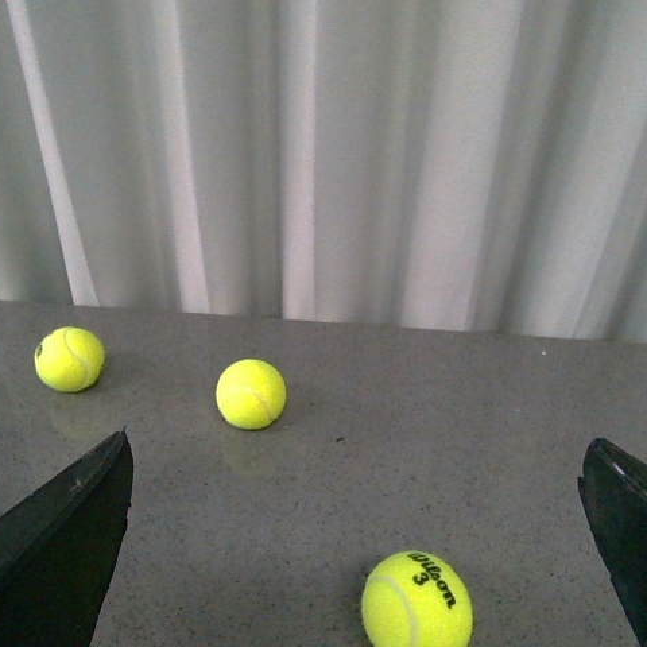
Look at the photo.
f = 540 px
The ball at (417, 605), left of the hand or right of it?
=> right
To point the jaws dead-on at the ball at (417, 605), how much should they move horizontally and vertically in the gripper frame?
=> right by 0.056 meters, then down by 0.223 meters
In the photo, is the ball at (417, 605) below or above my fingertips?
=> below
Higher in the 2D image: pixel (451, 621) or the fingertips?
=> the fingertips
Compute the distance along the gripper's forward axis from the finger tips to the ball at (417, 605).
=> 0.112 meters
